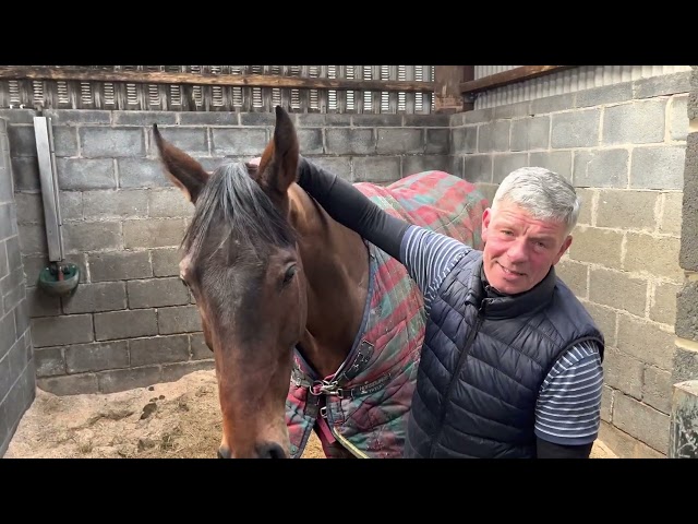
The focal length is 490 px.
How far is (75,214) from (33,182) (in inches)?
12.4

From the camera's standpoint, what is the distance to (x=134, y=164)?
11.4 feet

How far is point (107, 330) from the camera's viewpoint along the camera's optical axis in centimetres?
356

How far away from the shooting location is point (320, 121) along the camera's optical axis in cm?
383

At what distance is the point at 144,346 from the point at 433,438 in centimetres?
298

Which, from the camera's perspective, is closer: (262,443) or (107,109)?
(262,443)

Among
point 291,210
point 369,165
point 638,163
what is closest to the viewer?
point 291,210

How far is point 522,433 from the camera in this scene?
3.74 ft

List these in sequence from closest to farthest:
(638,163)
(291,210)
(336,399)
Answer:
(291,210), (336,399), (638,163)

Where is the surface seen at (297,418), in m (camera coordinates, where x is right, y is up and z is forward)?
(-0.18, -0.54, 1.71)

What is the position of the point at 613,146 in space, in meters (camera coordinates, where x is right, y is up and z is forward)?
(1.38, 0.60, 2.59)

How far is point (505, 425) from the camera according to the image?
3.74 ft

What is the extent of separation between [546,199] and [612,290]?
6.25ft

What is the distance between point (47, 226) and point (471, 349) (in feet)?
10.3

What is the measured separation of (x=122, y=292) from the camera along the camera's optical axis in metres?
3.56

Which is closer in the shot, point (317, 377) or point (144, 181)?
point (317, 377)

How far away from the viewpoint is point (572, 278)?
9.66 ft

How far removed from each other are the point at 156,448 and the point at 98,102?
7.67 feet

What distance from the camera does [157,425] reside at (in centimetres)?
321

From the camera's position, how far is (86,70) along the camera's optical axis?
332 cm

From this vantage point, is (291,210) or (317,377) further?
(317,377)

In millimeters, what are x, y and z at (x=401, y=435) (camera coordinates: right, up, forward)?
(182, -593, 1697)

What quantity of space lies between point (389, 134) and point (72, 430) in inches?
121
